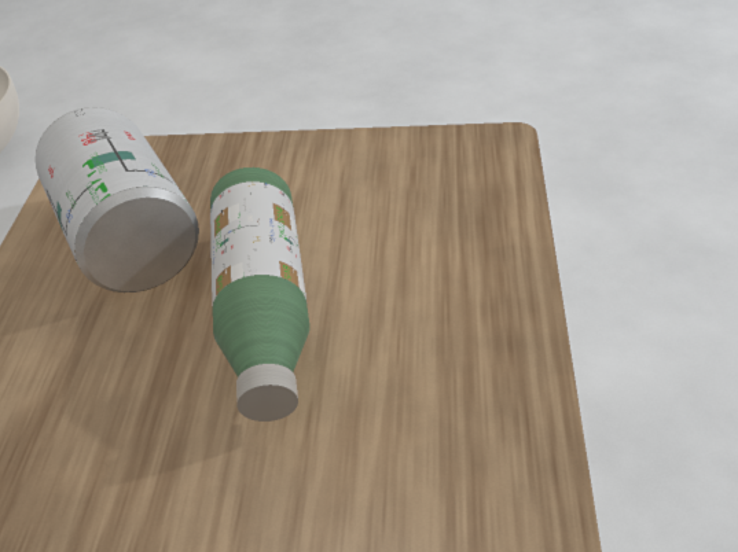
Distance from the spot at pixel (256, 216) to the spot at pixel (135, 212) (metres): 0.068 m
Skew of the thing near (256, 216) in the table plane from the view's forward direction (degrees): 5 degrees
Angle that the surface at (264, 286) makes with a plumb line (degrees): 76 degrees
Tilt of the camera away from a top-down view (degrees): 45 degrees
